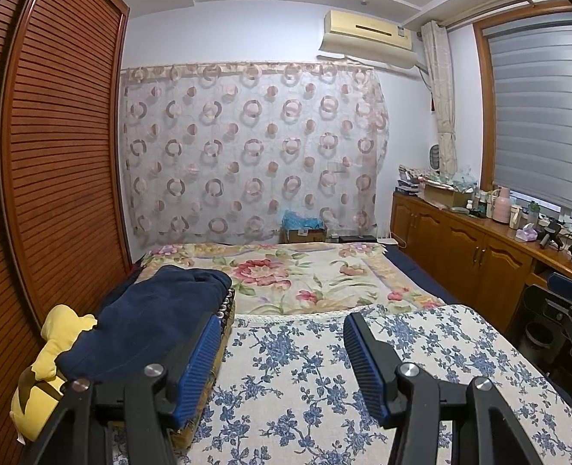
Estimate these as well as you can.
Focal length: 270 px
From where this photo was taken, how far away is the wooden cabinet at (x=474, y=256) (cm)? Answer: 135.6
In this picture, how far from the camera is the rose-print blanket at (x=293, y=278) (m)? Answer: 1.223
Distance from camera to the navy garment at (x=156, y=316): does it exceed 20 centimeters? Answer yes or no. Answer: Yes
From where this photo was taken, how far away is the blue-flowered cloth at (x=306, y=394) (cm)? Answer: 30.7
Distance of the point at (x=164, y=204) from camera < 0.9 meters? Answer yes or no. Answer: No
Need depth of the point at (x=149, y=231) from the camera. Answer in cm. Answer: 206.9
